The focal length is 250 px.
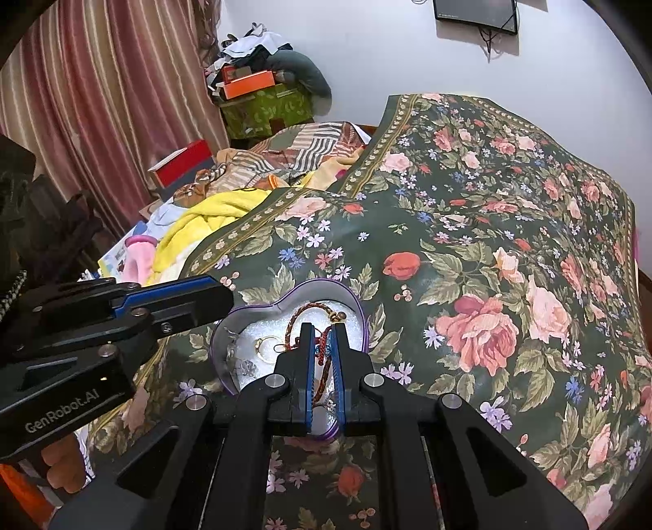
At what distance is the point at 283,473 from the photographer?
0.116 meters

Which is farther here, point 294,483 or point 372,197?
point 372,197

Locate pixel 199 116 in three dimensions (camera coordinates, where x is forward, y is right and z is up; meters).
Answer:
(1.267, -0.754, 0.981)

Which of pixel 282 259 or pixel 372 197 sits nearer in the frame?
pixel 282 259

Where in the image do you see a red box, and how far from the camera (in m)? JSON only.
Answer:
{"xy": [183, 163], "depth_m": 0.880}

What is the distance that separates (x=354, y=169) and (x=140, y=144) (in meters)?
1.451

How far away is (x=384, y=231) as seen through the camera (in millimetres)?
211

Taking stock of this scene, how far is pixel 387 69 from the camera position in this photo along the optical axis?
992 mm

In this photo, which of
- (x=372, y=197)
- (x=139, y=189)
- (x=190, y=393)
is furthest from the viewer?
(x=139, y=189)

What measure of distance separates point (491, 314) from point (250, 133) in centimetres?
156.7

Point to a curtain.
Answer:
(101, 102)

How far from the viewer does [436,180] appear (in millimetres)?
380

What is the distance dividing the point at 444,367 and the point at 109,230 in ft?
5.936

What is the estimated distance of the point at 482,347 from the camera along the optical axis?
127 millimetres

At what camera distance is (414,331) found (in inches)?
5.93

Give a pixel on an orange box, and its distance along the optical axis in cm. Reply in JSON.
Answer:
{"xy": [249, 88], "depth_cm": 106.0}

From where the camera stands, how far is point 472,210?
311 millimetres

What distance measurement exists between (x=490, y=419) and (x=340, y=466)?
0.308ft

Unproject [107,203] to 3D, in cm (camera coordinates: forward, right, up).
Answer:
(108.2, -126.4, 39.6)

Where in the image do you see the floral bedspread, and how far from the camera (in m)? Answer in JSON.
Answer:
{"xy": [489, 245], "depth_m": 0.175}

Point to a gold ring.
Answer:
(266, 346)

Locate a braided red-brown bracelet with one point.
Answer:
(303,316)

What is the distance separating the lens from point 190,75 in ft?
3.570
